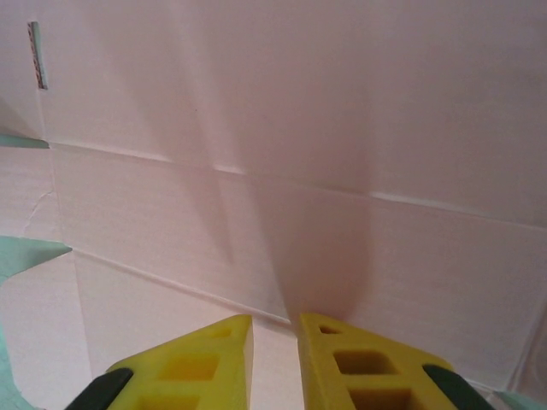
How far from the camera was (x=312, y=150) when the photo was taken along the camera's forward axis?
81 millimetres

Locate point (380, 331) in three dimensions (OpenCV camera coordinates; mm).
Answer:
(29, 33, 87)

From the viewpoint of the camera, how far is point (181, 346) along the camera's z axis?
2.85 inches

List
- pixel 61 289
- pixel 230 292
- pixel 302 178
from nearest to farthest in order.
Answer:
pixel 302 178 → pixel 230 292 → pixel 61 289

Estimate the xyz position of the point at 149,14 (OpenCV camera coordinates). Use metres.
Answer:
(-0.032, -0.051, 0.089)

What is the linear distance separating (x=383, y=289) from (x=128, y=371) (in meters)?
0.06

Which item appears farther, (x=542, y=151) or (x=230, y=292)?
(x=230, y=292)

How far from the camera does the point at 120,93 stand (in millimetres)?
100

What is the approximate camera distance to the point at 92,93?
105 mm

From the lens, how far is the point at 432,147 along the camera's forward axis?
0.07m

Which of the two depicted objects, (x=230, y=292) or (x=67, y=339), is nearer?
(x=230, y=292)

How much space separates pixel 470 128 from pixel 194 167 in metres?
0.07

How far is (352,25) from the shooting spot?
0.229 ft

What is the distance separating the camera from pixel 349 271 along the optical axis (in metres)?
0.09

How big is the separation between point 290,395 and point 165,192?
0.07 metres

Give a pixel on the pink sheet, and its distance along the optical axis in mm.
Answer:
[282, 128], 83 mm

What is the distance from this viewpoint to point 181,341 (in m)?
0.07

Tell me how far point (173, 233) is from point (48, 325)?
97 mm
